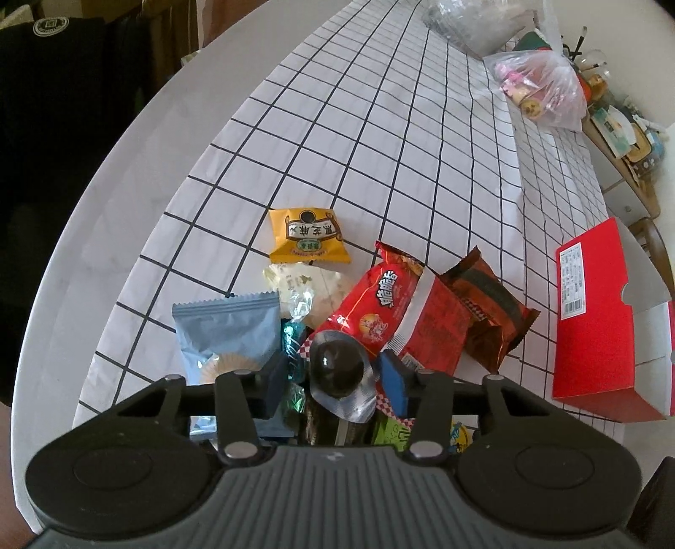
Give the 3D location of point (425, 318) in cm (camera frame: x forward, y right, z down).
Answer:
(18.2, 5.4, 2.2)

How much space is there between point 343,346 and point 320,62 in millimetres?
350

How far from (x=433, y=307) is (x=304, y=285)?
0.266ft

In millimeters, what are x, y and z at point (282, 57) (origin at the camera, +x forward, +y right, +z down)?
(309, -63, -271)

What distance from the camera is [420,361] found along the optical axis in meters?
0.173

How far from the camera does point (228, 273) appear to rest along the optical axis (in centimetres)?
21.3

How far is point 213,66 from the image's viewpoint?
0.275 m

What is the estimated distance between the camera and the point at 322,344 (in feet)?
0.495

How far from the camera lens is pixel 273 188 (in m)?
0.246

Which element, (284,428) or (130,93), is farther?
(130,93)

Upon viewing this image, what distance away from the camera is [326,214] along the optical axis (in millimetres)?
225

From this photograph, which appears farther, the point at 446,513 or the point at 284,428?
the point at 284,428

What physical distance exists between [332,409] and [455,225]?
22.7 cm

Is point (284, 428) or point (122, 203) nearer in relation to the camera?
point (284, 428)

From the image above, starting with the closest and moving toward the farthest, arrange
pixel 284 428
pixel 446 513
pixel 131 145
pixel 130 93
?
pixel 446 513
pixel 284 428
pixel 131 145
pixel 130 93

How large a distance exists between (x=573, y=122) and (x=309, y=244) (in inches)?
24.37

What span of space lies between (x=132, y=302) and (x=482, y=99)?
21.54 inches

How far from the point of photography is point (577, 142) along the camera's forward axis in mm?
562

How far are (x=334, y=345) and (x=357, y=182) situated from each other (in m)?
0.174

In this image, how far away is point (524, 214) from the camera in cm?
34.9

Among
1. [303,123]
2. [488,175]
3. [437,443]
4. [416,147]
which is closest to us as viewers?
[437,443]

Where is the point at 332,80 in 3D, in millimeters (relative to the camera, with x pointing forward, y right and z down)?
(316, -3, -235)

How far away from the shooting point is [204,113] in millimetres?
251
